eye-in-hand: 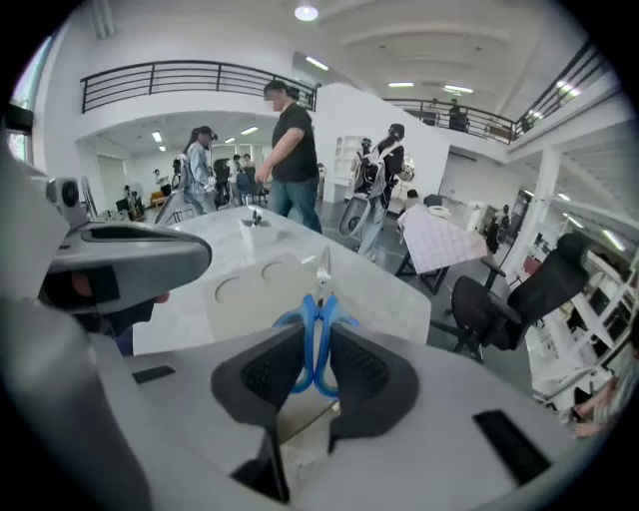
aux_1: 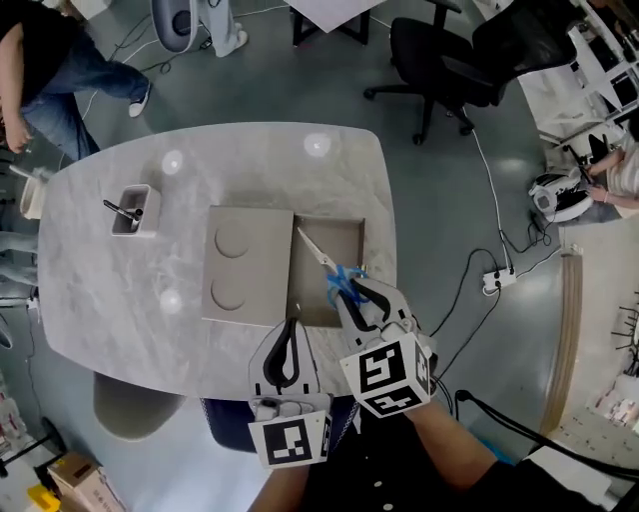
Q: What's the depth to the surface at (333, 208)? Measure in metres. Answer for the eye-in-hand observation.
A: about 3.78 m
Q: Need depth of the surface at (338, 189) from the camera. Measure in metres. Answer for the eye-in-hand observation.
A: about 4.12 m
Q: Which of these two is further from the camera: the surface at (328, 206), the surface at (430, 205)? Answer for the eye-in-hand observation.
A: the surface at (328, 206)
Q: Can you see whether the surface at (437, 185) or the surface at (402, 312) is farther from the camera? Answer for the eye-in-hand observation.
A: the surface at (437, 185)
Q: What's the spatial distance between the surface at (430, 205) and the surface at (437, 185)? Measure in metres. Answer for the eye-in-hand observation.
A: about 0.57 m
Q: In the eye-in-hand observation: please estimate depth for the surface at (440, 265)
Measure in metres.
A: about 1.07 m
